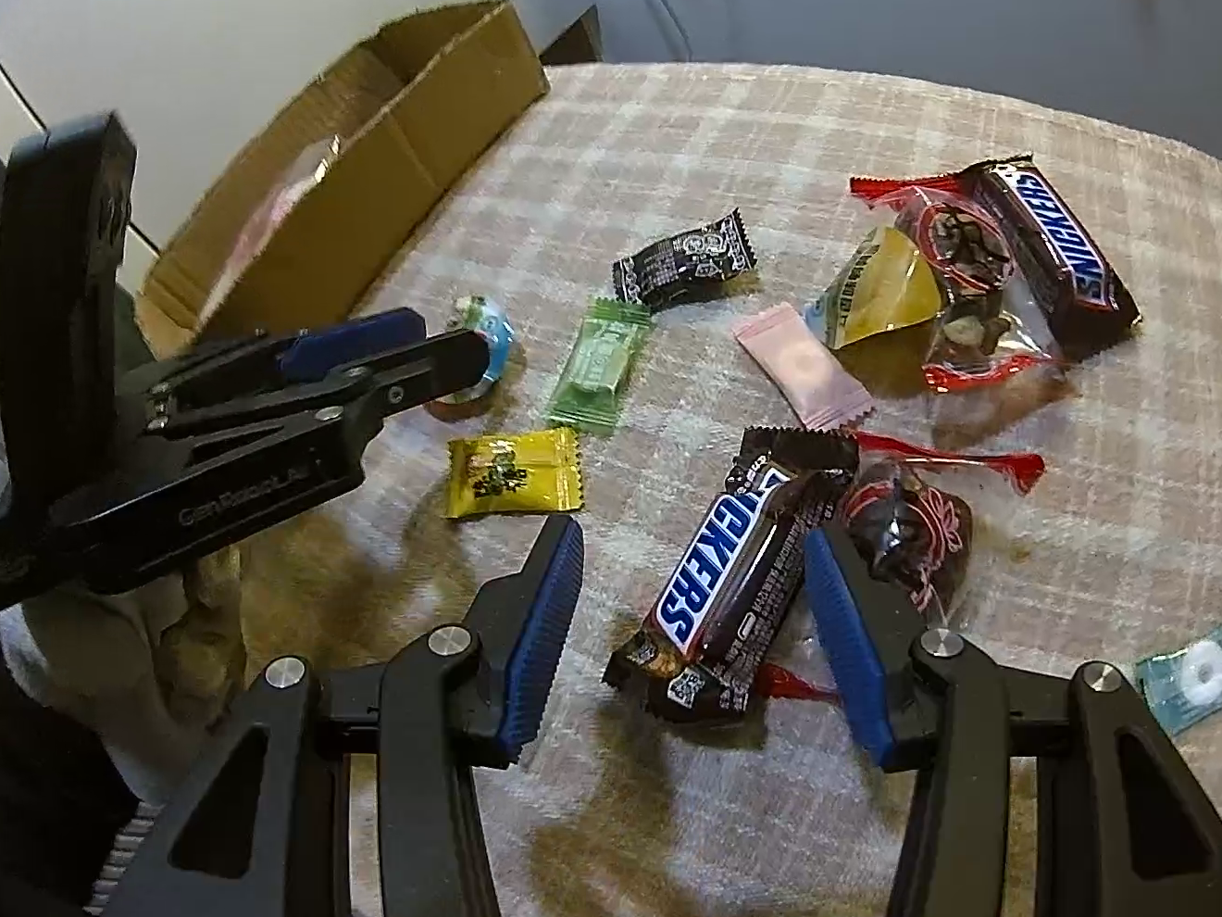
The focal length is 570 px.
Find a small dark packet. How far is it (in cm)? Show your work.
Location: (681, 269)
Endpoints: (616, 296), (749, 242)
Apparent span = sqrt((749 - 616)^2 + (296 - 242)^2) = 144 px
Actual span: about 5.1 cm
Depth = focal length * actual span / apparent span = 570 * 5.1 / 144 = 20.2 cm
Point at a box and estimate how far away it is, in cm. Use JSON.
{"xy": [434, 89], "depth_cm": 22.9}
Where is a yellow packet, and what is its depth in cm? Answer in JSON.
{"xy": [501, 473], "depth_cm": 17.0}
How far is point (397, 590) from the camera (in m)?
0.16
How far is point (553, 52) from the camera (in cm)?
69.5
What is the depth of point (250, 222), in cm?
25.1
